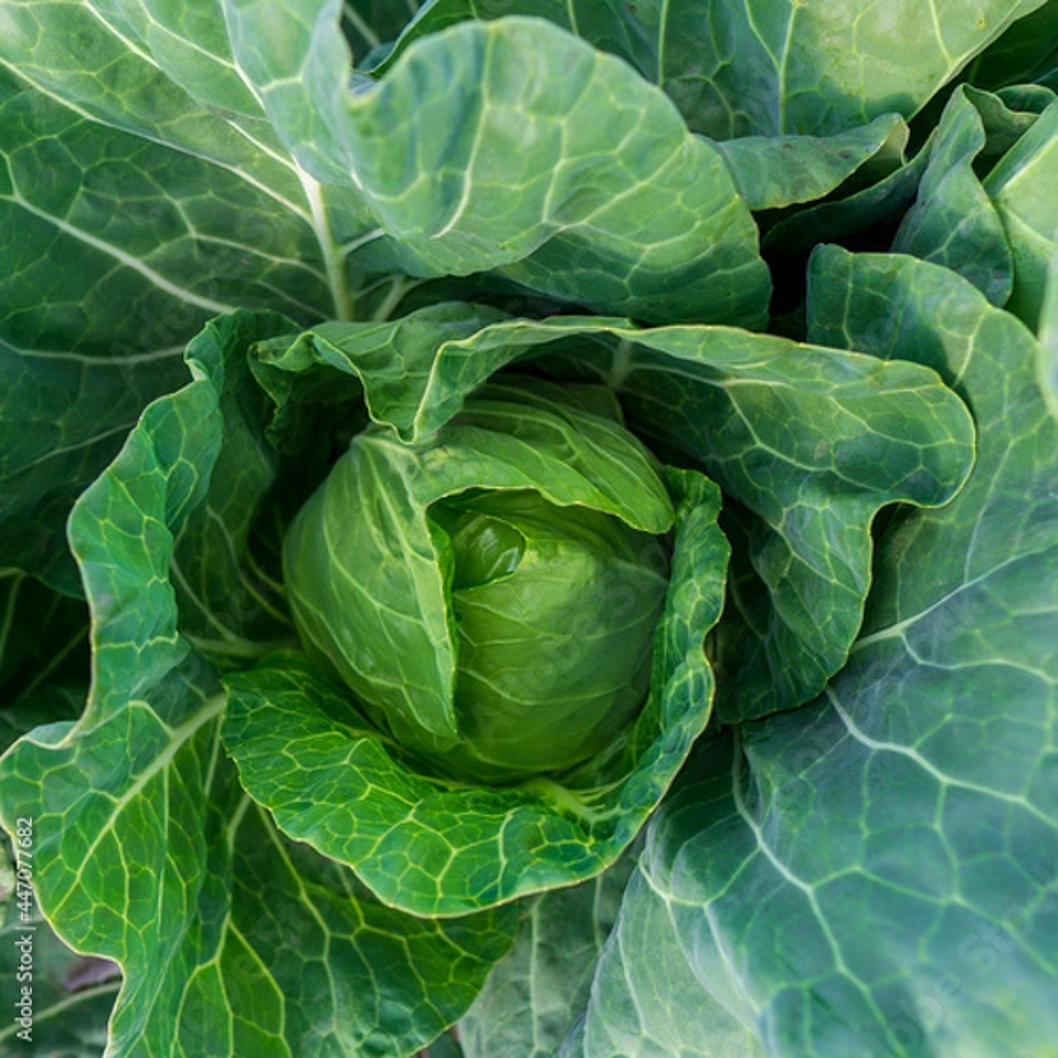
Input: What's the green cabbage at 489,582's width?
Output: Approx. 0.147 metres
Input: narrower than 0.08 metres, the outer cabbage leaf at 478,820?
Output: No
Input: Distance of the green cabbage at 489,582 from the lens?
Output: Approx. 0.682 metres
